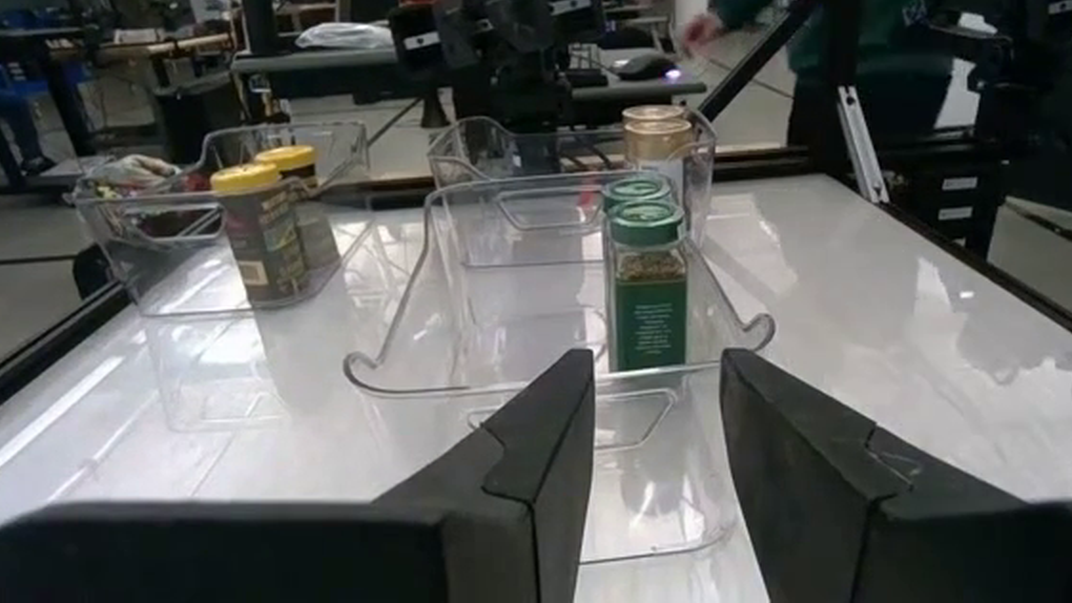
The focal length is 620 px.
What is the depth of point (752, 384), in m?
0.089
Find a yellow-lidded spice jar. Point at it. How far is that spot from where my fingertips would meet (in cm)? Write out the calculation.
Where the fingertips would meet: pixel (659, 373), depth: about 11.0 cm
Yellow-lidded spice jar: pixel (256, 201), depth: about 48.8 cm
Ahead = object depth - fingertip depth = 48.8 - 11.0 = 37.8 cm
Right of the fingertips: about -28.5 cm
Down from the fingertips: about -7.0 cm
Total distance = sqrt(ahead^2 + right^2 + down^2) = sqrt(37.8^2 + (-28.5)^2 + (-7.0)^2) = 47.9 cm
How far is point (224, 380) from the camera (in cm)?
41.6
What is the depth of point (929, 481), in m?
0.061
